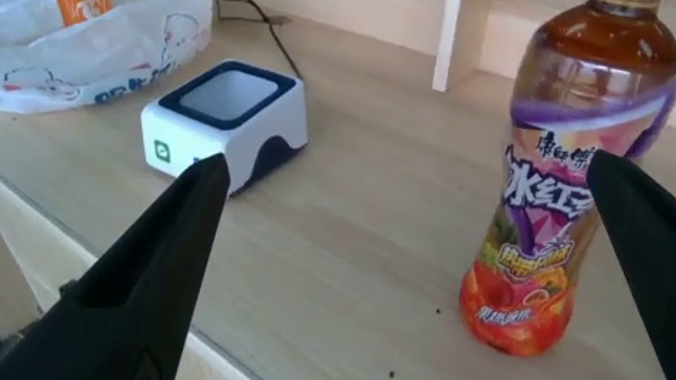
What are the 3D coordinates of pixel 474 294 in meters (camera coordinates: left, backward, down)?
(-0.079, -0.260, 0.060)

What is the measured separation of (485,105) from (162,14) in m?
0.376

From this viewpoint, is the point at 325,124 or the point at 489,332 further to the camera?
the point at 325,124

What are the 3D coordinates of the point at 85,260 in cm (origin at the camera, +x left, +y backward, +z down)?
(17.3, -33.6, 4.9)

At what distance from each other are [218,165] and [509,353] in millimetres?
215

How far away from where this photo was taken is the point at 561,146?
0.169 m

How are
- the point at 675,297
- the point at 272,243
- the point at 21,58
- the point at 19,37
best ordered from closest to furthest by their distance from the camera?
the point at 675,297
the point at 272,243
the point at 21,58
the point at 19,37

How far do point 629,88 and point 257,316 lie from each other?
0.777 ft

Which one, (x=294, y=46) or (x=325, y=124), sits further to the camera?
(x=294, y=46)

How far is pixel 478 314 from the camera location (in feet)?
0.849

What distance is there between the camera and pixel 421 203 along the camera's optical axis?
379mm

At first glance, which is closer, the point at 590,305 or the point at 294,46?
the point at 590,305

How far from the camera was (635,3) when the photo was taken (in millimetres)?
146

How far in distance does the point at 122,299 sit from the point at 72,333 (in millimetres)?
12

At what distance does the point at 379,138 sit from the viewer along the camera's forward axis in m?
0.463

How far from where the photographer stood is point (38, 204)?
382mm

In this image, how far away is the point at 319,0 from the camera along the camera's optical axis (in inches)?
29.15

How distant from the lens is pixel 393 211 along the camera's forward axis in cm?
37.0

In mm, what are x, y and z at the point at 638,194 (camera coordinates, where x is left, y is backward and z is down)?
(-65, -94, 1)

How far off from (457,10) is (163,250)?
1.593ft

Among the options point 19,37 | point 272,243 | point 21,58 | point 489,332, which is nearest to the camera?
point 489,332

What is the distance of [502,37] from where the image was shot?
1.856 ft

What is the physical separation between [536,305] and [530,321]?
10 mm
